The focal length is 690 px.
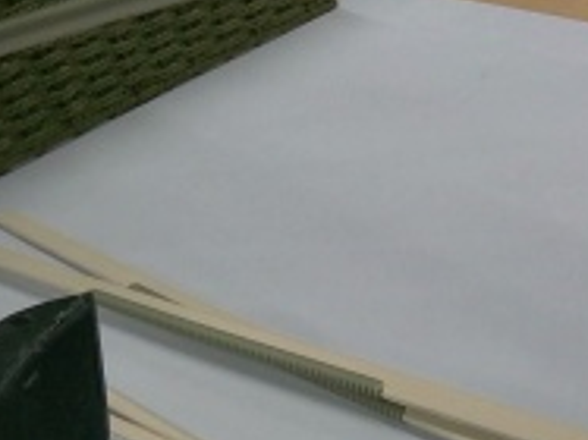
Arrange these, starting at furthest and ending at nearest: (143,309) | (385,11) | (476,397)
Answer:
(385,11), (143,309), (476,397)

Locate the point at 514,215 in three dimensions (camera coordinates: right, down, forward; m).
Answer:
(0.103, -0.002, 0.314)

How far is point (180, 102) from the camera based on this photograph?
0.479 meters

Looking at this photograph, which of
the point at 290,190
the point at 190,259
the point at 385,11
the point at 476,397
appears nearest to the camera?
the point at 476,397

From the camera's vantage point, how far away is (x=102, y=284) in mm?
327

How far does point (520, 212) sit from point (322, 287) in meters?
0.101

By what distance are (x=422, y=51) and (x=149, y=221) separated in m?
0.226

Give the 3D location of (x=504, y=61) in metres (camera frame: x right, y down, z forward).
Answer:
(0.136, -0.102, 0.440)

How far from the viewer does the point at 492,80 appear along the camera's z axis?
42.3 cm

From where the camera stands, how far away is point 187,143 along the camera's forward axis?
0.432 meters

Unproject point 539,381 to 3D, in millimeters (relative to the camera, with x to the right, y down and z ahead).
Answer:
(88, 58, 237)

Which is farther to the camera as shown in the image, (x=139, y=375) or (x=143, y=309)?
(x=143, y=309)

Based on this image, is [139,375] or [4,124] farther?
[4,124]

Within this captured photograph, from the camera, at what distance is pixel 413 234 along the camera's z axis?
318 millimetres

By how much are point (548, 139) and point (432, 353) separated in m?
0.161

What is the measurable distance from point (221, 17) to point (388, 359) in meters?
0.322

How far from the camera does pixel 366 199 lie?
348mm

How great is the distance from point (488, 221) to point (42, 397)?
0.267 meters

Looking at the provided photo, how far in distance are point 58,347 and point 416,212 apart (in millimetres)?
266

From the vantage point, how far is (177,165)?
0.411m

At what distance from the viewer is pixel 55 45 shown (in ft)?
1.419

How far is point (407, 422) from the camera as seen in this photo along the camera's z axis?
9.23 inches

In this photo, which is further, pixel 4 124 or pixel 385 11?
pixel 385 11
